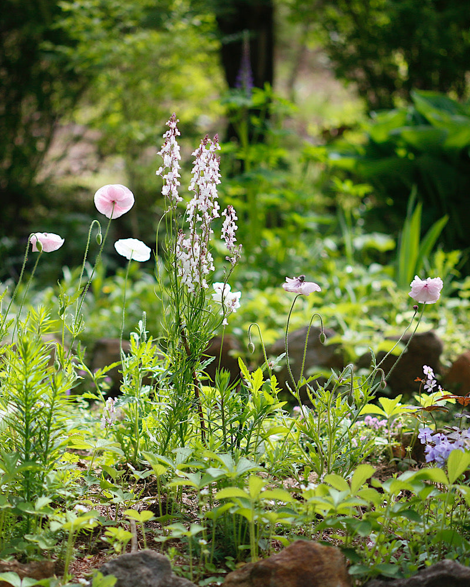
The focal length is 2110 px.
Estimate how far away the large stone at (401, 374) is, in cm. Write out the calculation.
Endpoints: (357, 366), (436, 335)
Physical size ≈ 15.7 cm
Size in the image = sqrt((436 - 357)^2 + (366 - 335)^2) = 85 px
Distance from the camera = focal length * physical size / size in the image = 2110 * 15.7 / 85 = 389.7 cm
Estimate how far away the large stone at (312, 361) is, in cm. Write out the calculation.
Endpoints: (276, 376), (340, 348)
Physical size ≈ 13.4 cm
Size in the image = sqrt((340 - 276)^2 + (376 - 348)^2) = 70 px
Distance from the camera = focal length * physical size / size in the image = 2110 * 13.4 / 70 = 403.9 cm
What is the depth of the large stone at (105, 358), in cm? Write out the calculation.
Endpoints: (119, 339), (107, 395)
Physical size ≈ 11.4 cm
Size in the image = sqrt((119 - 107)^2 + (395 - 339)^2) = 57 px
Distance from the camera = focal length * physical size / size in the image = 2110 * 11.4 / 57 = 422.0 cm
